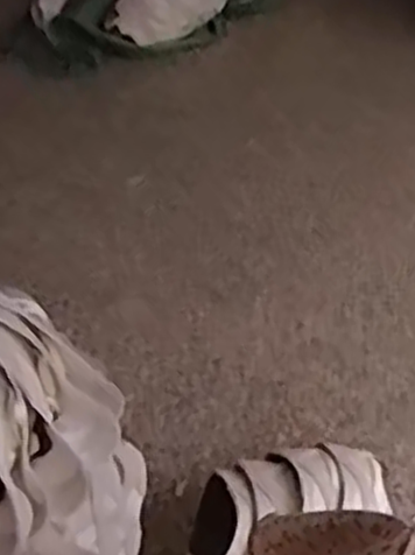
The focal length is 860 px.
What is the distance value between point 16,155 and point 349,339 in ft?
2.412

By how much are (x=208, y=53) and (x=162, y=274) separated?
602mm

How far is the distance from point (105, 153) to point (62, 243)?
0.877ft

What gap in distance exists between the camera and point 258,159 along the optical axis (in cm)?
152.4

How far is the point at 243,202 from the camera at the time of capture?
4.666 feet

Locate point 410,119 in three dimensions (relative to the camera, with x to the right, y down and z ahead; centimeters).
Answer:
(35.9, -27.7, 152.7)

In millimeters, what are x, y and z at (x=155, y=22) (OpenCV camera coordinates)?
(-95, -475, 1677)

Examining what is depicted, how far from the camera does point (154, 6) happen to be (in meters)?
1.690

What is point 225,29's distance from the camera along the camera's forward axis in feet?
5.764

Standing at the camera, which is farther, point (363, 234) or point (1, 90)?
point (1, 90)

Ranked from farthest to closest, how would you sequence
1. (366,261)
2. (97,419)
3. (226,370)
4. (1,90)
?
(1,90) > (366,261) > (226,370) > (97,419)

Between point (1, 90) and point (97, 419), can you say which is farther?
point (1, 90)

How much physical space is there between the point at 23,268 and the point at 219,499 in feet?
1.741

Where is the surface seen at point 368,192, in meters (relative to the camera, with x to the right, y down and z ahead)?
(0.257, -0.134, 1.372)

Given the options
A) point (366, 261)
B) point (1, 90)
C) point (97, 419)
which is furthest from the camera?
point (1, 90)

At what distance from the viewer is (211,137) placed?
1573 millimetres

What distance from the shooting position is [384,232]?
1291 millimetres

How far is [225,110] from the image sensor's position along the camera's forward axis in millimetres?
1617

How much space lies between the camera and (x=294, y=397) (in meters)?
1.062

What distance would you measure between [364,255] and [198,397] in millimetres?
350

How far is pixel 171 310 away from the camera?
1.223m

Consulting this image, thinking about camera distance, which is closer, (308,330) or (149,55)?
(308,330)

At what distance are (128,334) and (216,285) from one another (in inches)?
6.07
